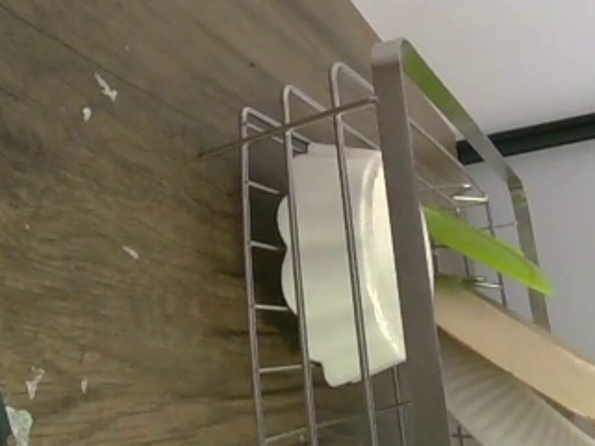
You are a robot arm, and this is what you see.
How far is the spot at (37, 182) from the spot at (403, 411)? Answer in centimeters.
40 cm
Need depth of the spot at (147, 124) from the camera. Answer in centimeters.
33 cm
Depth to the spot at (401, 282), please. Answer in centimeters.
29 cm
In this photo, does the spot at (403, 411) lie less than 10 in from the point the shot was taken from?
nope
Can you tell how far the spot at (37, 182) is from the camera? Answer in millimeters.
267 mm
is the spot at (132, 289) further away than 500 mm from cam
nope
